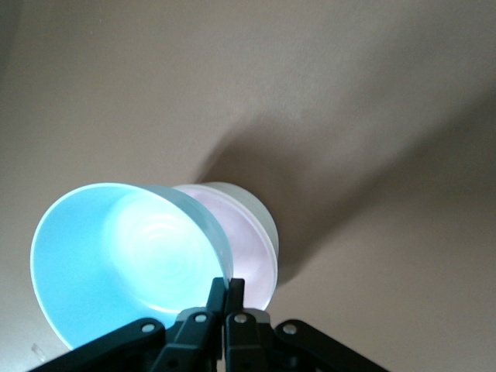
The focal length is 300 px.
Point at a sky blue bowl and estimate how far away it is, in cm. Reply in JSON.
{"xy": [122, 253], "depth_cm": 20.4}
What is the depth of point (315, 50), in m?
0.206
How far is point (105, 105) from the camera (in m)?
0.283
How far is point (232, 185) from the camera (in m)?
0.251
